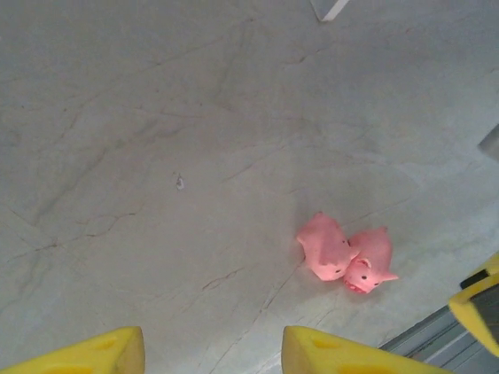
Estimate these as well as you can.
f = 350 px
For the quickest grab of the pink pig at x=368, y=272, should the gripper parked at the left or right edge of the picture be used?
Answer: right
After a pan to centre the pink pig at x=368, y=272 that goes twice as far as needed, on which side of centre does the pink pig at x=368, y=272 end up, right or left?
Answer: left
